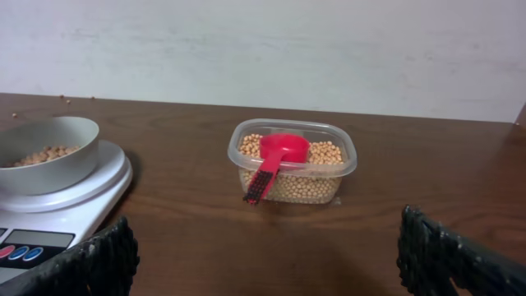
forward distance from the jaw tips along the approach axis to the bowl at 37,179 (centimeters): 15.8
the scale at 48,221 offset from gripper (L/R) (centimeters; use signs: + is right): -22.6
jaw tips to the red scoop at 283,147 forward along the gripper's pointing direction (centimeters): 24.0
approach-axis distance from fingertips to the scale at 48,221 (centimeters): 14.8
the bowl at 37,179 left-right relation to gripper: left
